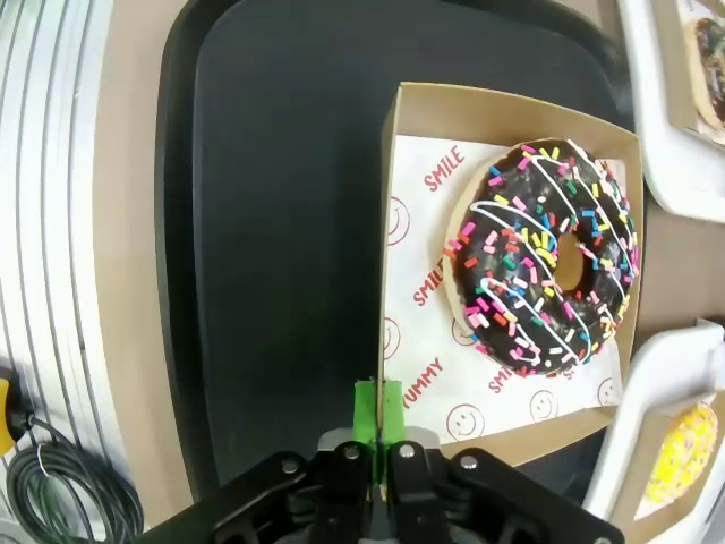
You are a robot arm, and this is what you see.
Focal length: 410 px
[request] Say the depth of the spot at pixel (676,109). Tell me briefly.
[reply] Close to 7.2 inches.
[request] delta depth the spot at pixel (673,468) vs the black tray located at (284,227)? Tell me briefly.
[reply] By about 1.3 inches.
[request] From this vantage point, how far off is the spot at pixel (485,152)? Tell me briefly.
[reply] About 6.5 inches from the camera.
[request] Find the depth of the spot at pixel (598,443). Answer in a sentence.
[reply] The depth is 8.6 inches.
